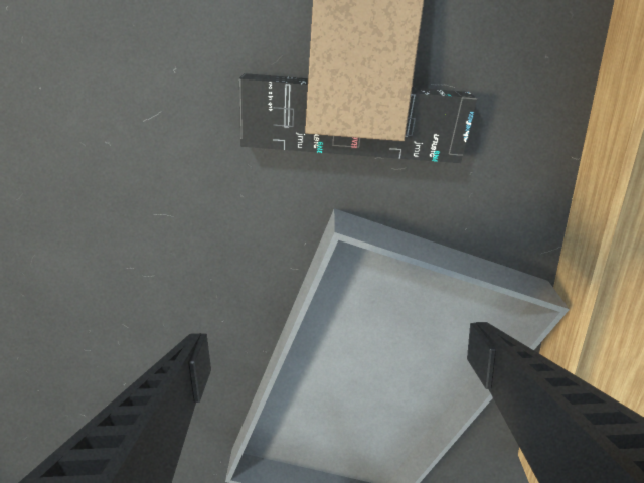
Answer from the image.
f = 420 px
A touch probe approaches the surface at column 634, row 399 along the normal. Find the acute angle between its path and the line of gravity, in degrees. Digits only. 0
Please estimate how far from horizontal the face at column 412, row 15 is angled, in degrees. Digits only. 11
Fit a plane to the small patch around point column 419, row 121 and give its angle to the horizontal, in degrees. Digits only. 0
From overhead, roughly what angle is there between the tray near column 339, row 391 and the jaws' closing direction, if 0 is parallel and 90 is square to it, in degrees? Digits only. 69
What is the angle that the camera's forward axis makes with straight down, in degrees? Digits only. 31
